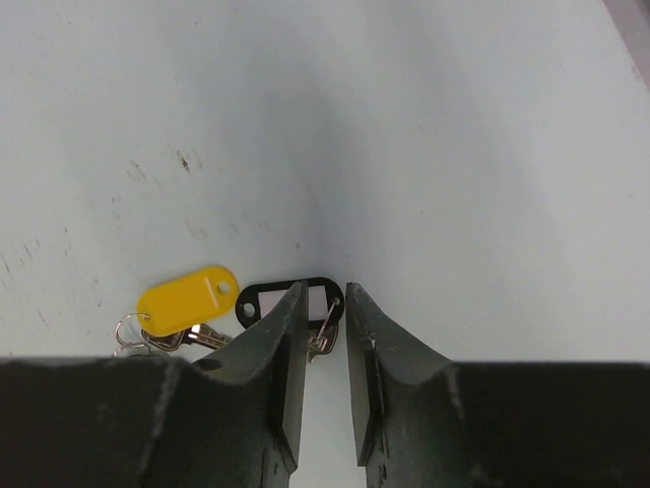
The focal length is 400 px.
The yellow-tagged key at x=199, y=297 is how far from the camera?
Approx. 7.5 inches
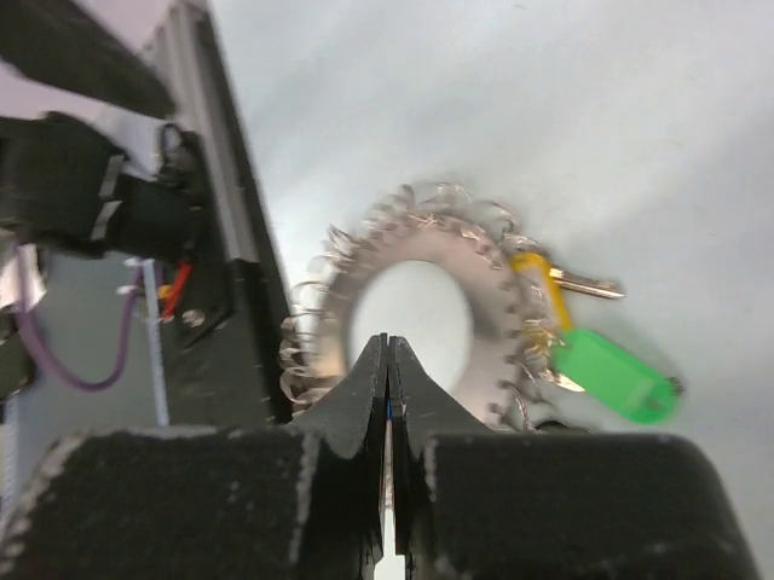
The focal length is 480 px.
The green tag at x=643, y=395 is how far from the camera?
Approx. 7.2 inches
